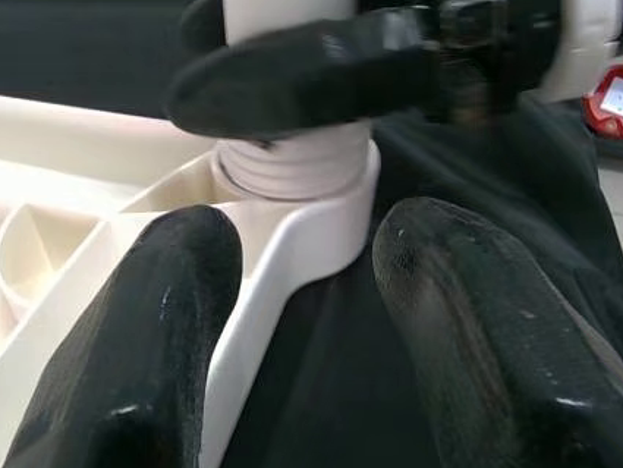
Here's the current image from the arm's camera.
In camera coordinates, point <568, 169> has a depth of 243 millimeters.
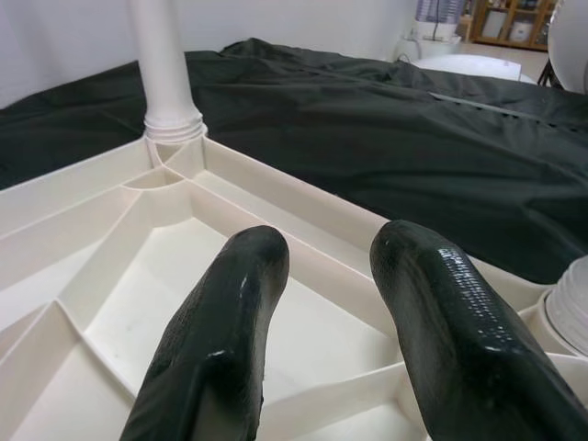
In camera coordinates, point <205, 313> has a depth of 63 millimeters.
